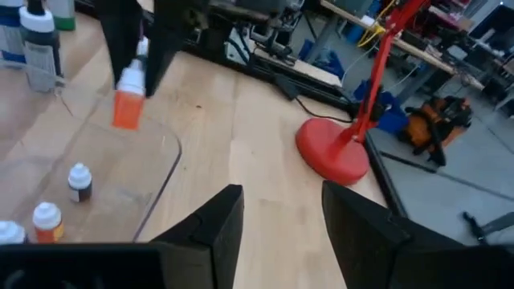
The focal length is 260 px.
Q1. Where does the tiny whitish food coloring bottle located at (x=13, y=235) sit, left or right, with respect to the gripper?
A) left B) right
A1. A)

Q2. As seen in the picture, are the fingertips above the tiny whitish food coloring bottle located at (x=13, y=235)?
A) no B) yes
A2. B)

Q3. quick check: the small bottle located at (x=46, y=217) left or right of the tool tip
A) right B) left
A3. B)

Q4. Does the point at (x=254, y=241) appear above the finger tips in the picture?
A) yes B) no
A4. B)

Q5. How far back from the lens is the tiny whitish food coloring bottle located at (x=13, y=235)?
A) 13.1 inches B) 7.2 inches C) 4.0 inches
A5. B)

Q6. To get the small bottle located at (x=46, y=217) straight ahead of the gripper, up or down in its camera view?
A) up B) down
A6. B)

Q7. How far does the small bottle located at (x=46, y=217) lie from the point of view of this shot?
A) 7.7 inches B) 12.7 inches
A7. A)

